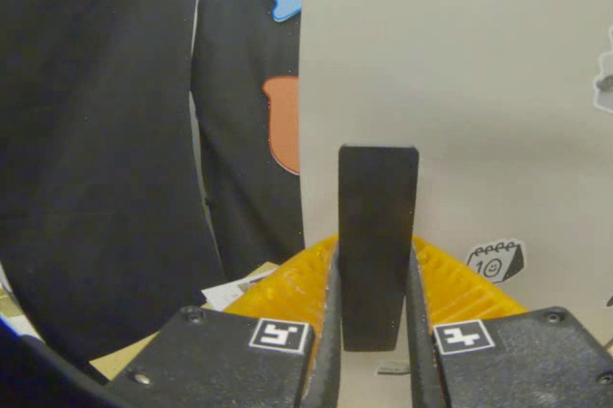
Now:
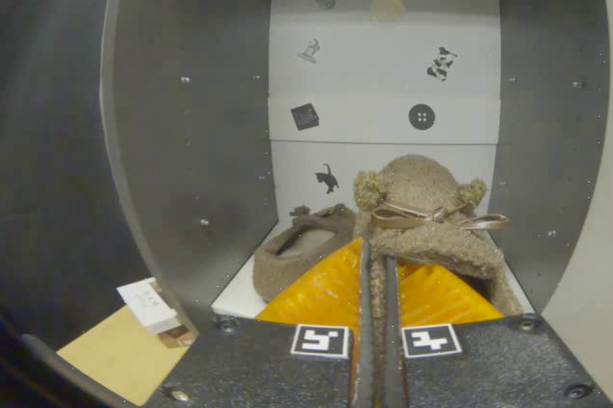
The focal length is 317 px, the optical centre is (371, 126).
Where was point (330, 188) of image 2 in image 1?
hidden
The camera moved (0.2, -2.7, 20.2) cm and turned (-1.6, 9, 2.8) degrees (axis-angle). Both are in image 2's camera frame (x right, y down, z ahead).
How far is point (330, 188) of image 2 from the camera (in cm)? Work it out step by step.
Match in image 1: hidden, so can't triangulate
Depth by eye ≈ 48.3 cm
